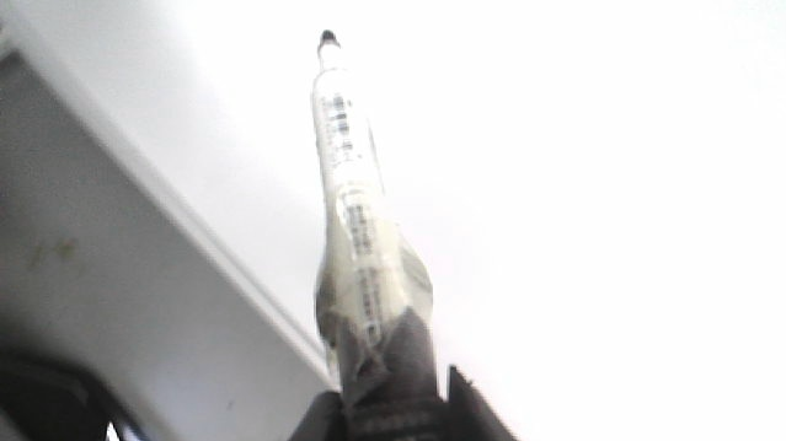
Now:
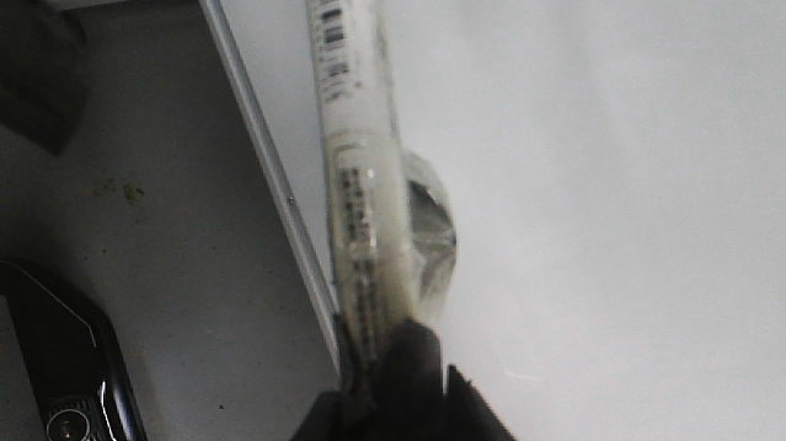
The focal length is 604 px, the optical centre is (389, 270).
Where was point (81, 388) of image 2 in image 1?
[88, 438]
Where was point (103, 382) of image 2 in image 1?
[109, 427]
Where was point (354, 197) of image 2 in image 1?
moved
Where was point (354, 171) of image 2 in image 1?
moved
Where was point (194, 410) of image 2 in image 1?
[207, 420]
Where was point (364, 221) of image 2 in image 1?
moved
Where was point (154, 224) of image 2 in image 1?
[96, 270]
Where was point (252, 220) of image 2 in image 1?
hidden
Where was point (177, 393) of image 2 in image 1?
[184, 411]
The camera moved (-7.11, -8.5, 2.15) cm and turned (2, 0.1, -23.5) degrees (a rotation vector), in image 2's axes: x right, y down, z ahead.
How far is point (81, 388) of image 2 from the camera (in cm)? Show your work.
In image 1: (88, 438)
Lens distortion: small
Corrected for the turn = (88, 438) rotated by (-2, -0.1, 23.5) degrees = (38, 325)
Shift in y = 325 − 388 = -63 px
Pixels from centre = 325 − 270 = 55 px
Depth = (focal length × move down − pixels from centre × move ahead) / shift = (604 × (-8.5) − 55 × 2.15) / (-63) = (-5134 − 118.25) / (-63) = -5252.25 / (-63) = 83.4 cm
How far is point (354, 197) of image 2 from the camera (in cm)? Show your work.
In image 1: it moved, so can't triangulate
Depth ≈ 11.2 cm
